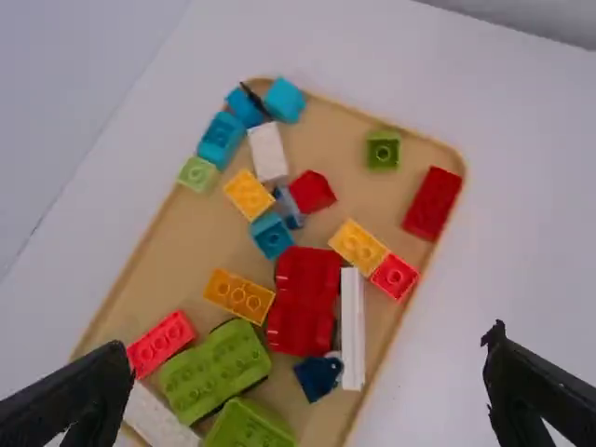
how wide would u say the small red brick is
Around 3.4 cm, I'd say.
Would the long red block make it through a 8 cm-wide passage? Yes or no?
yes
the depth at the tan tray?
Maybe 37.5 cm.
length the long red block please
It comes to about 6.6 cm.
